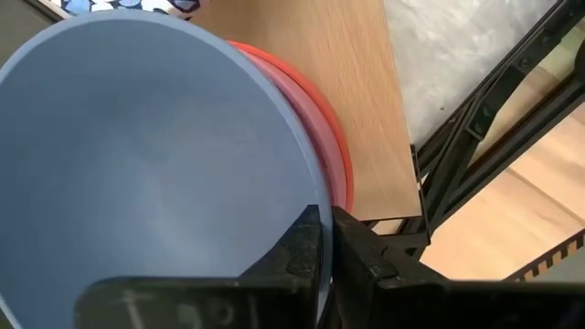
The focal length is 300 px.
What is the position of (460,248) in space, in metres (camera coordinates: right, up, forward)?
(0.202, -0.099, 0.357)

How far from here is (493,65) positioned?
0.288 metres

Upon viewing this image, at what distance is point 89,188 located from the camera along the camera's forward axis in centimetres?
14.5

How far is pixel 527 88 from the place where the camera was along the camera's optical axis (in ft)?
0.925

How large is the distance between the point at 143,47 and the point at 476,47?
1.005ft

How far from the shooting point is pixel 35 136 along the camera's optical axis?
0.414 ft

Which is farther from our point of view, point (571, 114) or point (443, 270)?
point (443, 270)

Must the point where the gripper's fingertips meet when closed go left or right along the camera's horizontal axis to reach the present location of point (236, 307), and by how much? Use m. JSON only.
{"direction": "left", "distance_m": 0.017}

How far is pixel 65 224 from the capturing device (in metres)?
0.140

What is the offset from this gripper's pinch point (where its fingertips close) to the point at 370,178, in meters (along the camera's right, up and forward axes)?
(0.045, 0.010, 0.107)

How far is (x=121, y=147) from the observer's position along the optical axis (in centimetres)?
14.6

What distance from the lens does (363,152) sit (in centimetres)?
21.1

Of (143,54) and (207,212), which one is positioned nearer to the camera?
(143,54)

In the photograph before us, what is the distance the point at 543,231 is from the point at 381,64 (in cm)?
29.4

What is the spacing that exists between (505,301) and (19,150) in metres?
0.170

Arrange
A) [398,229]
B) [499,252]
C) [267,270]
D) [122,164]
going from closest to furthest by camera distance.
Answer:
[267,270] < [122,164] < [398,229] < [499,252]

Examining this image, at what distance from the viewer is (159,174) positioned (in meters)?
0.154

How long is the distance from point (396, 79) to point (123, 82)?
0.503 feet

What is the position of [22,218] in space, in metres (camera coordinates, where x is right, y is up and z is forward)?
(-0.122, -0.023, 0.130)

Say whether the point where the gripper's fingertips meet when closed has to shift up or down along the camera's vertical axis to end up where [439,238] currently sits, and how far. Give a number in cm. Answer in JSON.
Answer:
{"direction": "down", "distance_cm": 6.9}

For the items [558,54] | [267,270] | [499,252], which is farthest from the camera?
[499,252]

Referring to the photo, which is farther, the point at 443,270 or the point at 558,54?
the point at 443,270

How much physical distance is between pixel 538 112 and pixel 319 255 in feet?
1.046

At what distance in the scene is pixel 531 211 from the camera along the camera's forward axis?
31.9 centimetres

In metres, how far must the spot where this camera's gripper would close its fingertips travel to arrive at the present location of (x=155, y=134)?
0.094

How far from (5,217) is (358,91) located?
19.6cm

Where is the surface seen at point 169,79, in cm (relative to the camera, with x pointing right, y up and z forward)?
(-5.3, 3.7, 12.3)
